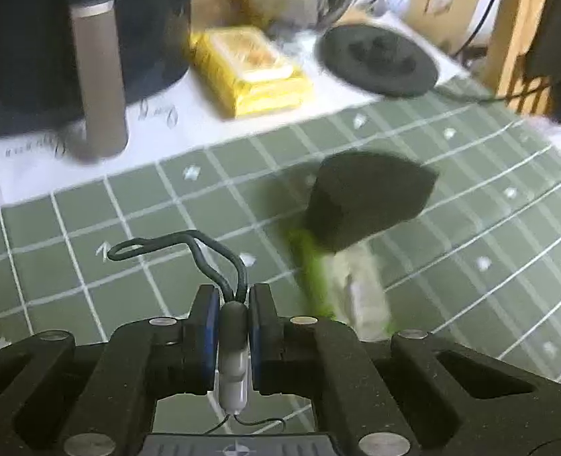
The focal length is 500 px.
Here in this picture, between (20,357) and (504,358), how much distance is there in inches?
14.86

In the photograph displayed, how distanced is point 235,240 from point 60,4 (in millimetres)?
231

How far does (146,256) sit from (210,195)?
8.2 cm

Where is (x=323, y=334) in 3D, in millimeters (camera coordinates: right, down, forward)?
(9, 22, 102)

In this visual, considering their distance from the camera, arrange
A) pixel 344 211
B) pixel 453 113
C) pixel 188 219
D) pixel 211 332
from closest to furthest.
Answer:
pixel 211 332 → pixel 344 211 → pixel 188 219 → pixel 453 113

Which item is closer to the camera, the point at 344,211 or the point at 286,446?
the point at 286,446

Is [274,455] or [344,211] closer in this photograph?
[274,455]

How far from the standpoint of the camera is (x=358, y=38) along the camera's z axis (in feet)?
1.937

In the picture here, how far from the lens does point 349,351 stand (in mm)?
93

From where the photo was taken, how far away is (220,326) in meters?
0.124

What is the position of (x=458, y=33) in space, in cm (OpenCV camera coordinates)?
(45.8, -47.6, 113.3)

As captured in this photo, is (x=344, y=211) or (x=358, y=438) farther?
(x=344, y=211)

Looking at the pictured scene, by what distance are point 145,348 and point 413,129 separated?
48.2 cm

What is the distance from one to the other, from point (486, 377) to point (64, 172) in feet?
1.317

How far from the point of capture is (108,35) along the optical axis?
1.059ft

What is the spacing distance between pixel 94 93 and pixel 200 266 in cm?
15.2

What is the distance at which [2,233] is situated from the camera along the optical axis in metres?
0.357

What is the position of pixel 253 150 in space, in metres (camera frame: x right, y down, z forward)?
(-0.024, -0.072, 0.462)

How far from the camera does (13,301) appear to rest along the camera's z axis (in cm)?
32.5

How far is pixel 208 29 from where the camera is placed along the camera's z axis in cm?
58.4

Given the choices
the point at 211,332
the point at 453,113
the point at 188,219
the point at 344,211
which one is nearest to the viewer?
the point at 211,332

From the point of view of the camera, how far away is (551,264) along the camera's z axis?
43.8 centimetres

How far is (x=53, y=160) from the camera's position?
41.1 centimetres
